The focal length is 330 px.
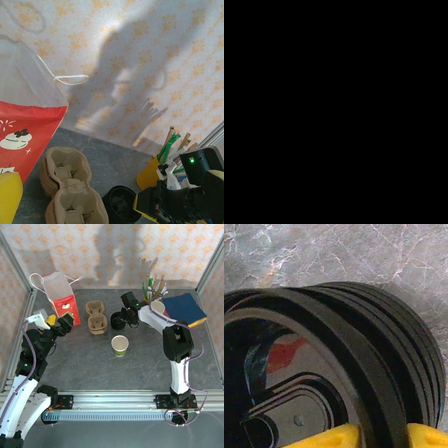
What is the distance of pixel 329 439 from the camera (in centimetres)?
8.3

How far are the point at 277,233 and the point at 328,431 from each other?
0.430ft

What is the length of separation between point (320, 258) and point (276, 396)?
78mm

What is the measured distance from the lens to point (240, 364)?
13.1cm

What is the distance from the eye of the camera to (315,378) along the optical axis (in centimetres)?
12.3

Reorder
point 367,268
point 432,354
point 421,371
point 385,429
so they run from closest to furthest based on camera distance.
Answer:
point 385,429, point 421,371, point 432,354, point 367,268

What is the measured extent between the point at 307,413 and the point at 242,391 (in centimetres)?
2.8

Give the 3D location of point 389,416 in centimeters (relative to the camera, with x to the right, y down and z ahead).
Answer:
(1.3, 2.0, 8.1)

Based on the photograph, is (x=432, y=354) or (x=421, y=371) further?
(x=432, y=354)

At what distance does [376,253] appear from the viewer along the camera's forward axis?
160mm

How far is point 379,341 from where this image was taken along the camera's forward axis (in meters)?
0.096

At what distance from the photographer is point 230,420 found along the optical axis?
13.1 centimetres

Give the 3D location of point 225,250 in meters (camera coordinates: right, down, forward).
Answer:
(-0.066, -0.052, 0.203)

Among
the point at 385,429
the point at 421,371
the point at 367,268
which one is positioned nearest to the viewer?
the point at 385,429

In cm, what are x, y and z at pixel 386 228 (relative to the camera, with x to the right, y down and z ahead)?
(2.4, -5.3, 15.5)

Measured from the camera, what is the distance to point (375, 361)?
85 millimetres

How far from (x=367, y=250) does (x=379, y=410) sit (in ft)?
0.334

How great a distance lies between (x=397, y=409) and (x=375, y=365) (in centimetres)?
1.3

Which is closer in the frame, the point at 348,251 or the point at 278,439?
the point at 278,439

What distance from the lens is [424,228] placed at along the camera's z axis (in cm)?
14.7

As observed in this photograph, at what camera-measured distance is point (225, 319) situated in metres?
0.107

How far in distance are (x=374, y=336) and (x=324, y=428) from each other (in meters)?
0.046
